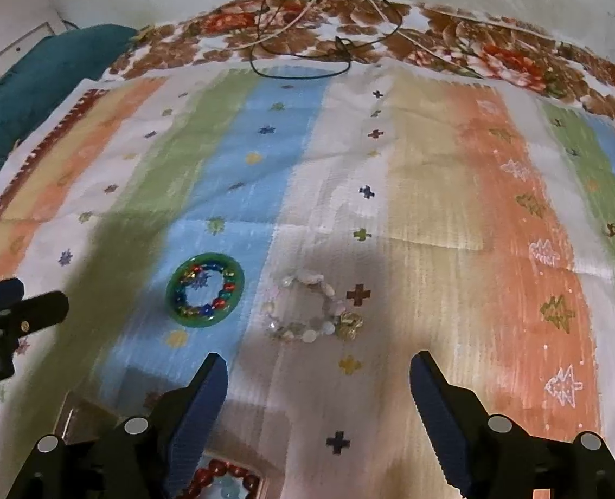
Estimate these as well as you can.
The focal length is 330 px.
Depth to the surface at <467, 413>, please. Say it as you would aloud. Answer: Seventy-one millimetres.
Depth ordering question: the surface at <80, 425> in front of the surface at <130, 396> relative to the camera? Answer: Yes.
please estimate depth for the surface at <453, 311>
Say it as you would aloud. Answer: Two hundred forty-three millimetres.
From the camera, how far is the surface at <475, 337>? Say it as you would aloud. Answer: Two hundred twenty-nine millimetres.
